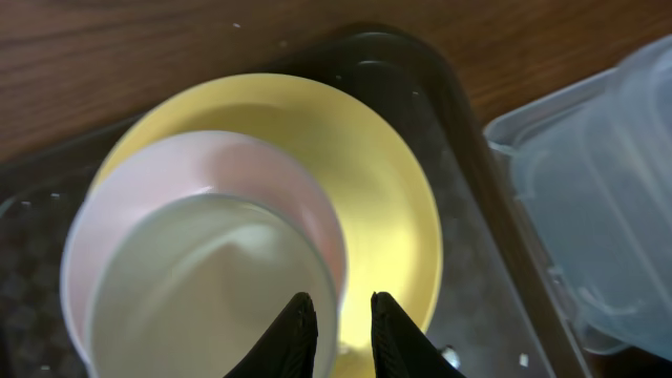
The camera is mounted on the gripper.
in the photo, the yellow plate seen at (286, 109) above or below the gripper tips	above
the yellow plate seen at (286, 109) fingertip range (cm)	11.9
